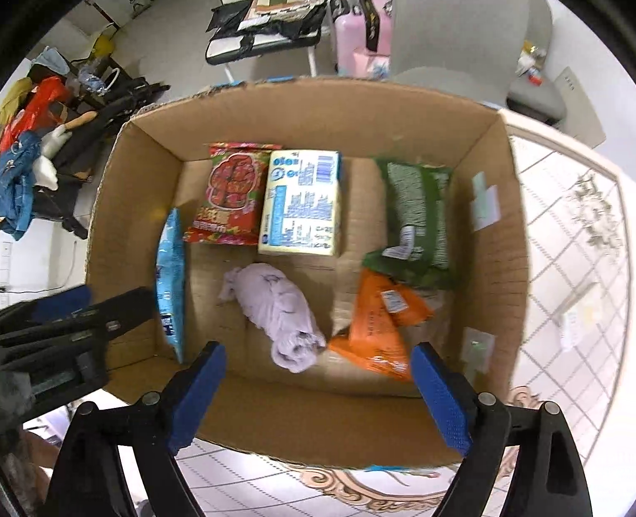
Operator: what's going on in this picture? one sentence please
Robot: an open cardboard box holding several snack-like packets, a yellow and white package and a bunched-up pale cloth sits on a patterned table, with two blue-padded black gripper jaws in front of it.
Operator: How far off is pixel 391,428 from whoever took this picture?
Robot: 157 mm
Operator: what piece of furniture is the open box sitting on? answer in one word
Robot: table
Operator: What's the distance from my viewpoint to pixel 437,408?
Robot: 78 mm
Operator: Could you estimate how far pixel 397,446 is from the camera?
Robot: 133 mm
